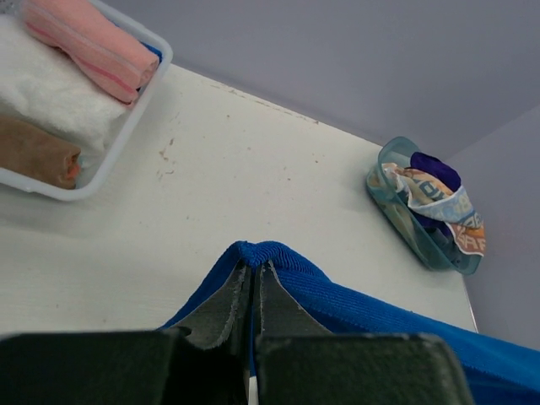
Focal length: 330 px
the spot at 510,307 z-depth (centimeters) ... 80.4
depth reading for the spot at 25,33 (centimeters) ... 44.7
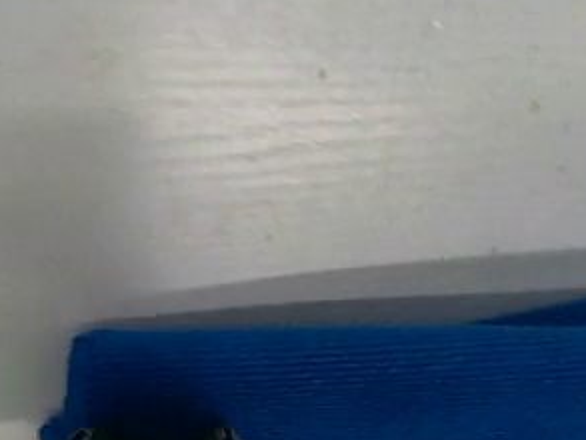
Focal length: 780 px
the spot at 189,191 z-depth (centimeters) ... 14.0
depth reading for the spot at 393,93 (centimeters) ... 14.5
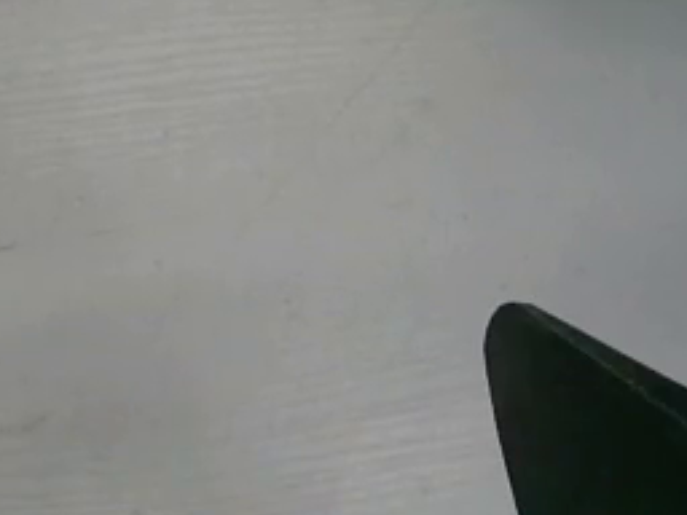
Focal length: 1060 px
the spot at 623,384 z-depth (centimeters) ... 11.6
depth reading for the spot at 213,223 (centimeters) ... 34.6
